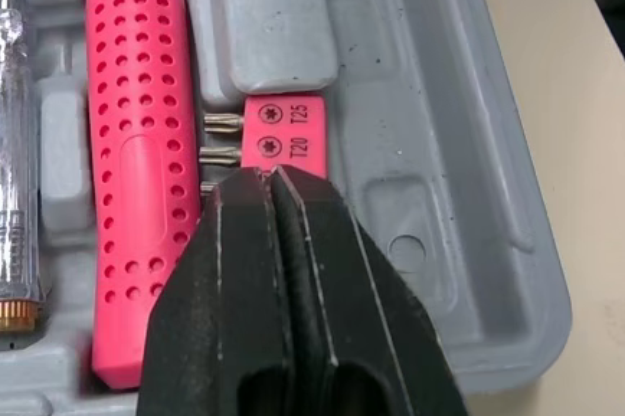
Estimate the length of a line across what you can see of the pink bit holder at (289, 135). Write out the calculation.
Real span: about 1.7 cm
Edge pixels: (242, 135), (326, 135)
Apparent span = 326 - 242 = 84 px
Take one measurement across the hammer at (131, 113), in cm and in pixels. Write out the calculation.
Real span: about 2.2 cm
Edge pixels: (90, 114), (196, 112)
Apparent span = sqrt((196 - 90)^2 + (114 - 112)^2) = 106 px
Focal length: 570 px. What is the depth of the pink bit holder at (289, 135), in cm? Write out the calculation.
Distance = focal length * real span / apparent span = 570 * 1.7 / 84 = 11.5 cm
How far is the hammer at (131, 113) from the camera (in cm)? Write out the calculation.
Distance = focal length * real span / apparent span = 570 * 2.2 / 106 = 11.8 cm
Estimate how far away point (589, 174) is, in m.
0.130
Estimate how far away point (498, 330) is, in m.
0.107
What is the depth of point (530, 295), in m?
0.101
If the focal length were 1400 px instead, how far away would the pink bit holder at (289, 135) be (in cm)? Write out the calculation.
Distance = focal length * real span / apparent span = 1400 * 1.7 / 84 = 28.3 cm
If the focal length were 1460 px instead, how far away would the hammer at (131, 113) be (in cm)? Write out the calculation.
Distance = focal length * real span / apparent span = 1460 * 2.2 / 106 = 30.3 cm
